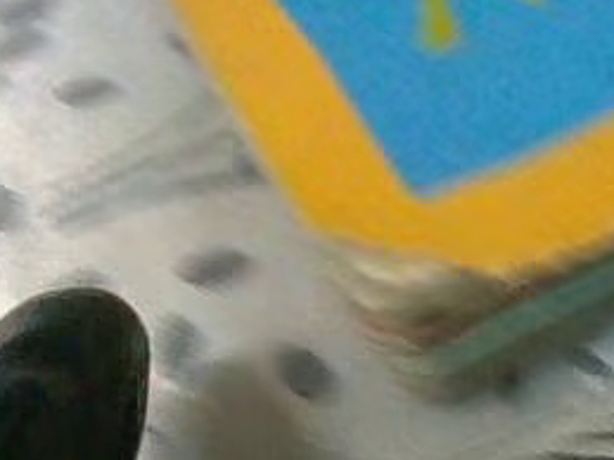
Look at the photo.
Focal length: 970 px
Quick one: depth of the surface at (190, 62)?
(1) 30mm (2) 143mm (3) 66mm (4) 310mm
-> (2)
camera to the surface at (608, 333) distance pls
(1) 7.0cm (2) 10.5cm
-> (2)
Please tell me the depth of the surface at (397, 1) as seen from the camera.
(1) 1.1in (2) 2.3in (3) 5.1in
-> (3)
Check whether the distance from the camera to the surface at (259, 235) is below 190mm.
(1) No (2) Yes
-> (2)
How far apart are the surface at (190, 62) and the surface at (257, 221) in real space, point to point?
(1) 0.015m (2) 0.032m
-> (2)
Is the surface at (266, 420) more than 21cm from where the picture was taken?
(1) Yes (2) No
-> (2)
